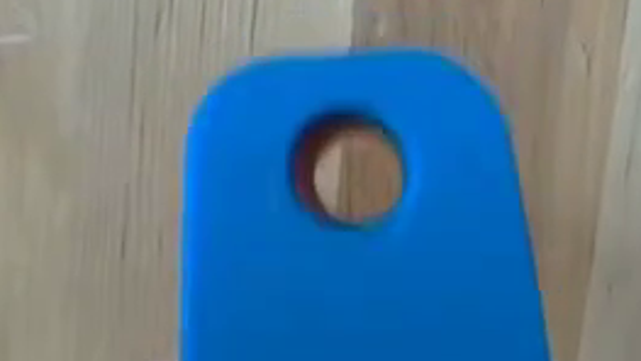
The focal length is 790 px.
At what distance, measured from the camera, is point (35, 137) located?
0.129m

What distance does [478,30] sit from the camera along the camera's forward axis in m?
0.132

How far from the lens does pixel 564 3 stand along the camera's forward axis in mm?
133

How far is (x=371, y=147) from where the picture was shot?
0.132 metres

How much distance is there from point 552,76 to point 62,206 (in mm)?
83

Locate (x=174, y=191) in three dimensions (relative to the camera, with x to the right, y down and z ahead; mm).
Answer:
(-24, 2, 130)

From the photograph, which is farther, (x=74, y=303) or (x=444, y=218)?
(x=74, y=303)

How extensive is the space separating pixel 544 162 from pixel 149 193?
0.215 ft

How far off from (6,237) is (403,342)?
8.3cm

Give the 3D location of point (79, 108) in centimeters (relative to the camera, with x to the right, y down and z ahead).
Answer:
(-3.9, -1.2, 12.9)

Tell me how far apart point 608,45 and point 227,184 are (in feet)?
0.270

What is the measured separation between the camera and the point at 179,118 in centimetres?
13.0

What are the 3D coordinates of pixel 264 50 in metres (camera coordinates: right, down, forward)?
(-0.009, -0.021, 0.130)

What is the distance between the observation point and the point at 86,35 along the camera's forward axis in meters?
0.128

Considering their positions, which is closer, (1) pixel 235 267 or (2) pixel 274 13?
(1) pixel 235 267

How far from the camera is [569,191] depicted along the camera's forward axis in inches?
5.28

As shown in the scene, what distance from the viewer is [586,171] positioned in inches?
5.28

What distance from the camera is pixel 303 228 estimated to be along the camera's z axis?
0.075 meters

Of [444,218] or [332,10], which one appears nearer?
[444,218]
